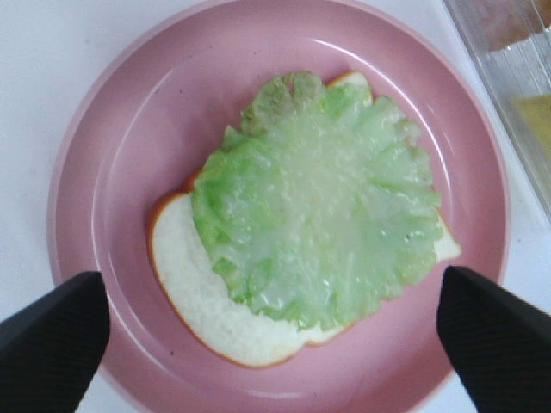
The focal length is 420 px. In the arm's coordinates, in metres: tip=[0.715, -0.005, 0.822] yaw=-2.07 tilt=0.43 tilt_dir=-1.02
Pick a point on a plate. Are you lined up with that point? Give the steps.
Plate: pixel (156, 114)
Where the gripper would land: (238, 261)
Error right in the image ≈ -0.035 m
Error up in the image ≈ 0.065 m
Image right, in the arm's axes = (cos(yaw), sin(yaw)) = (cos(-2.07), sin(-2.07)) = (-0.479, -0.878)
Image up, in the arm's axes = (-sin(yaw), cos(yaw)) = (0.878, -0.479)
Move = error right * image right + error up * image up = -0.035 * (-0.479, -0.878) + 0.065 * (0.878, -0.479) = (0.074, 0.000) m
New position = tip + move = (0.715, -0.005) + (0.074, 0.000) = (0.789, -0.005) m
Length of the move = sqrt(0.074^2 + 0.000^2) = 0.074 m
Lined up (within 0.02 m)? 0.074 >= 0.02, so no
